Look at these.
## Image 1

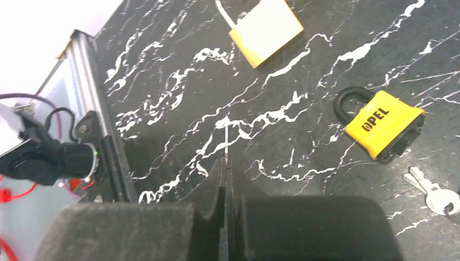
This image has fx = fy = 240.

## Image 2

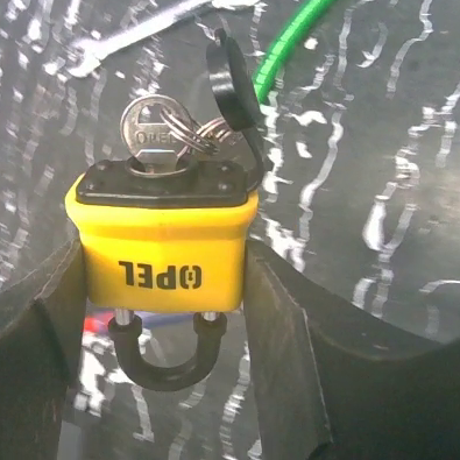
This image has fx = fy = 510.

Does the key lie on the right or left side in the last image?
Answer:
Left.
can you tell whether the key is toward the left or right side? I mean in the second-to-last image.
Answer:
Right.
